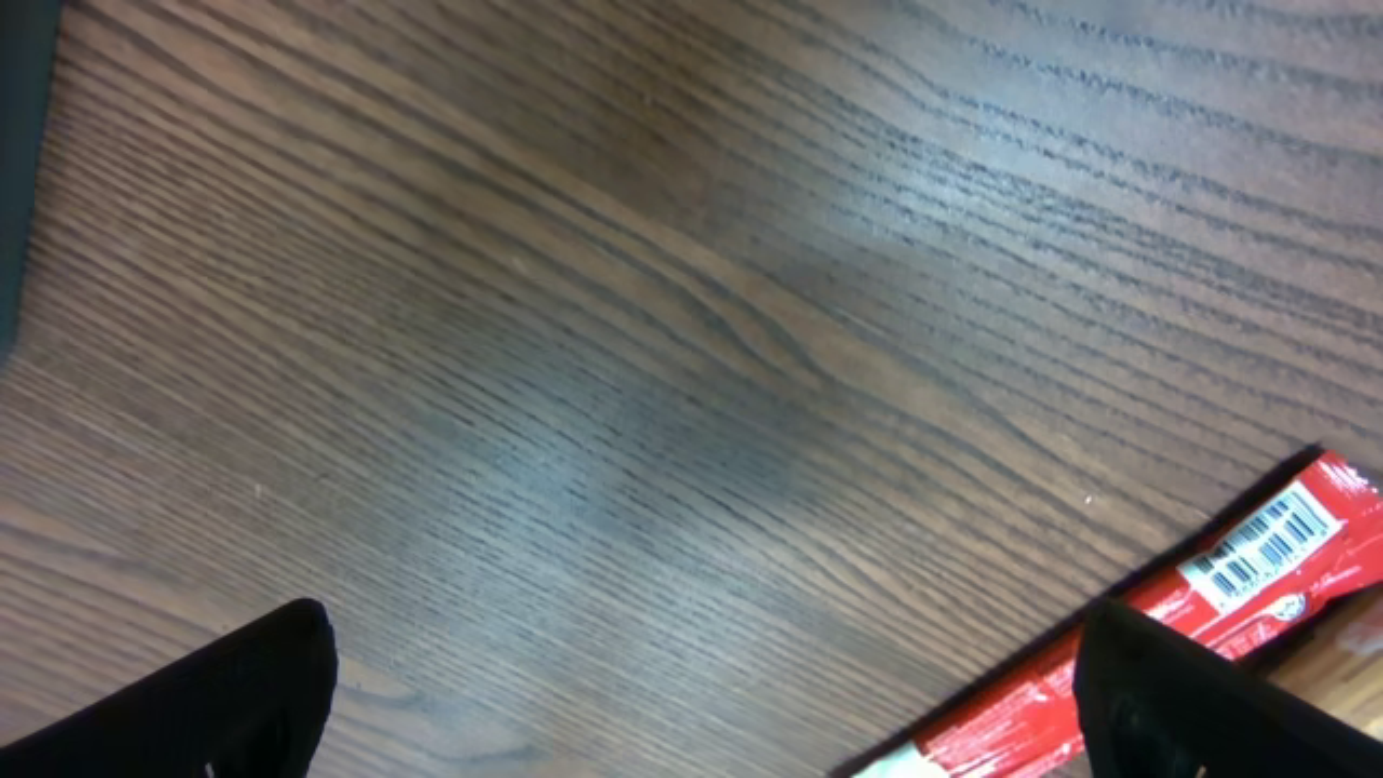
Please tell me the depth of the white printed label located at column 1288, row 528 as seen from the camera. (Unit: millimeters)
163 mm
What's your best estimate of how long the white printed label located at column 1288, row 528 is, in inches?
1.3 in
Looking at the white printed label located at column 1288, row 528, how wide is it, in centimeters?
1.5 cm
